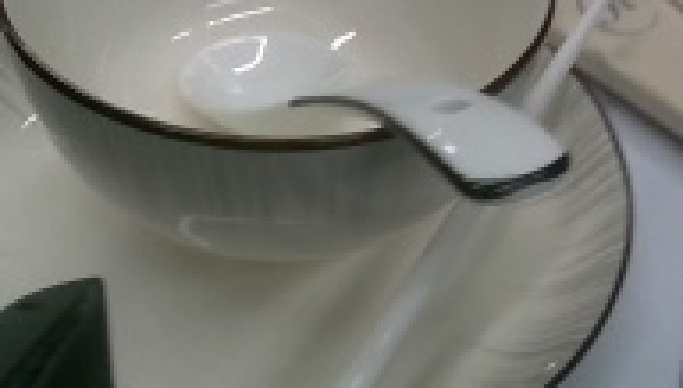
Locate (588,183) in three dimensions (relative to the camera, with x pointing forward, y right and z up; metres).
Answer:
(0.196, 0.062, 0.002)

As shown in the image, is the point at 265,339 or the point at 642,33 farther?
the point at 642,33

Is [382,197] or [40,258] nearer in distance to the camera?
[382,197]

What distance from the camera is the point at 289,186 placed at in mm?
136

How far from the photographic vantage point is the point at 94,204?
0.205 metres

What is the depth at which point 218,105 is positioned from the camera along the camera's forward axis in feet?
0.650

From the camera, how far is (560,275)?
0.183m

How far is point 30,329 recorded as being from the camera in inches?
3.14

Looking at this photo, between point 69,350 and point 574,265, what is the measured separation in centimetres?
13.2

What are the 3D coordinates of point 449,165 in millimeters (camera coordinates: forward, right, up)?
(111, 15, 4)

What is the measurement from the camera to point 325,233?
5.87 inches

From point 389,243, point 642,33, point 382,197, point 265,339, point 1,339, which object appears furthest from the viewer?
point 642,33

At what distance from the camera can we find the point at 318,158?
13.1 centimetres

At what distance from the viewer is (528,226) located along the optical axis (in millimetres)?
202

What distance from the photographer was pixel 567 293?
0.578 feet

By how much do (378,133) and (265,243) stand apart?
3.5 centimetres

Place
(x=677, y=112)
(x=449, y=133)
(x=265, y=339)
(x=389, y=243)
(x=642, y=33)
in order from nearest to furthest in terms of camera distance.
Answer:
(x=449, y=133)
(x=265, y=339)
(x=389, y=243)
(x=677, y=112)
(x=642, y=33)

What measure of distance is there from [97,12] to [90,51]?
10 millimetres

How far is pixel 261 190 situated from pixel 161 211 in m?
0.024

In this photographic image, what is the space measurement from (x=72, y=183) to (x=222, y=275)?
2.01 inches

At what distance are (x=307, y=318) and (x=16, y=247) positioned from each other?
0.250 ft

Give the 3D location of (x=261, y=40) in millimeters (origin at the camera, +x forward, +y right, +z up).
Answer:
(210, -21, 40)

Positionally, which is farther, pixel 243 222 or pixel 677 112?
pixel 677 112
